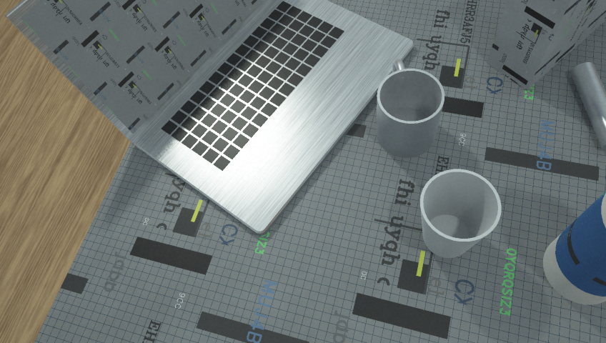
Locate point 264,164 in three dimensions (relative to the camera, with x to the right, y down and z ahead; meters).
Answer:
(-0.047, -0.008, 0.613)

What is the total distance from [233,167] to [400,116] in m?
0.221

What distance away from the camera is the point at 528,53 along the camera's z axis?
0.583 metres

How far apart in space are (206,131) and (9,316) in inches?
36.96

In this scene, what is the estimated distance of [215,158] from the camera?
625 mm

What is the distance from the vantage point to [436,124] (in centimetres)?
56.4

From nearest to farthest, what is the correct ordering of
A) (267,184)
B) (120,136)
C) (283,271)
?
(283,271) → (267,184) → (120,136)

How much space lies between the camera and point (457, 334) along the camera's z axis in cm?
51.1

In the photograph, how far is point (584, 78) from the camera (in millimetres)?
599

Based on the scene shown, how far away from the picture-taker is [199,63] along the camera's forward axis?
0.683 m

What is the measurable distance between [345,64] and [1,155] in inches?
48.65

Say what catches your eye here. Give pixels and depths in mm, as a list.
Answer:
- cup (457, 211): 552 mm
- laptop (221, 85): 674 mm
- mug (410, 105): 628 mm

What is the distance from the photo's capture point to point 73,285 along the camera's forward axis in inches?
23.03

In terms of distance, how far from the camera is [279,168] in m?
0.608

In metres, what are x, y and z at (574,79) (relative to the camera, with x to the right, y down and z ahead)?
(0.338, -0.114, 0.615)

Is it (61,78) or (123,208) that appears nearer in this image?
(123,208)

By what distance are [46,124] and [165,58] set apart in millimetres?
1028
